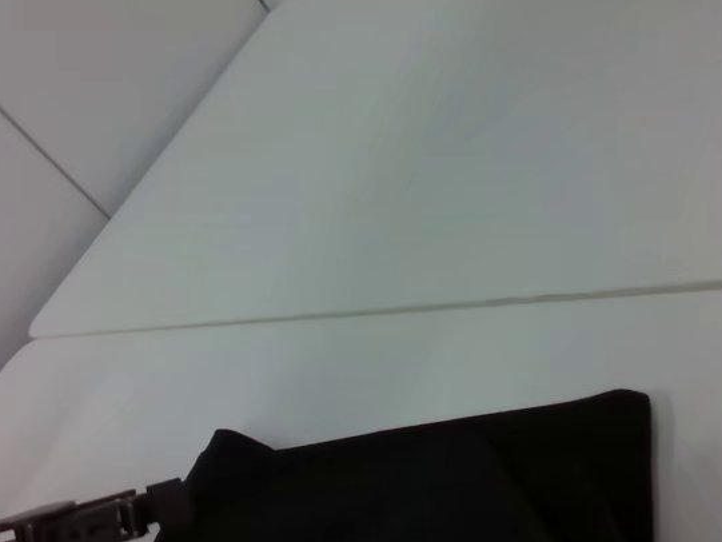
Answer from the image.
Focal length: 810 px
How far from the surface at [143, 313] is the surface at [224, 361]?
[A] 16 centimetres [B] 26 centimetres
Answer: A
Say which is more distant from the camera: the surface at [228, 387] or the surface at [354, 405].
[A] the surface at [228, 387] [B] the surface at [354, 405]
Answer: A
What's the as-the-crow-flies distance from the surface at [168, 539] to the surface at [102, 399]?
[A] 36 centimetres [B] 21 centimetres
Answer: B
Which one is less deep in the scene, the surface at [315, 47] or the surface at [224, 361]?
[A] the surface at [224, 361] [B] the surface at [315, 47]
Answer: A
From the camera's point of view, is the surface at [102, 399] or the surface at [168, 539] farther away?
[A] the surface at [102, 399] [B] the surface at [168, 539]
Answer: A
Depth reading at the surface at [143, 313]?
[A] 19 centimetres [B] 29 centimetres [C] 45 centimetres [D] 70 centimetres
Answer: D
